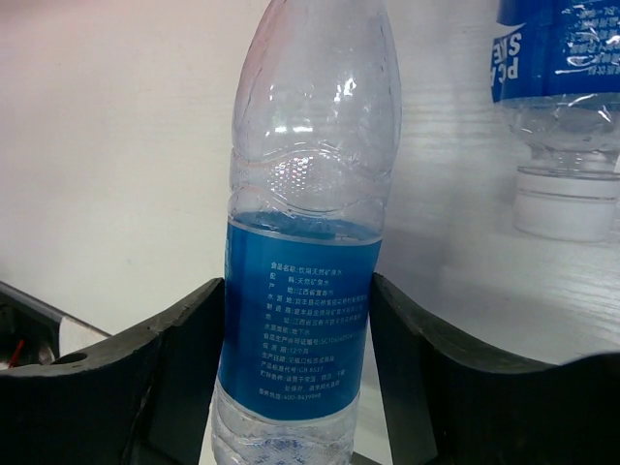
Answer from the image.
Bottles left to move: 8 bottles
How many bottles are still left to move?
There are 8 bottles left to move.
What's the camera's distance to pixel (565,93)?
~11.1 cm.
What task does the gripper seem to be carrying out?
It seems to be grasping a plastic bottle to pick it up or move it.
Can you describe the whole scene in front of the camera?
A clear plastic bottle with a blue label covered in small white print is between two black gripper fingers. Behind it is a pale surface, with another blue-labelled bottle at the upper right whose white cap points toward the bottom of the photo. A dark area with a bit of red shows at the lower left edge.
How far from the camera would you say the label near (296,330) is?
~12.5 cm.
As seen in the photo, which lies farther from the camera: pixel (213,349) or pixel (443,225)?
Pixel (443,225).
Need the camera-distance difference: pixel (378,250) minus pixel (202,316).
~3.3 cm.
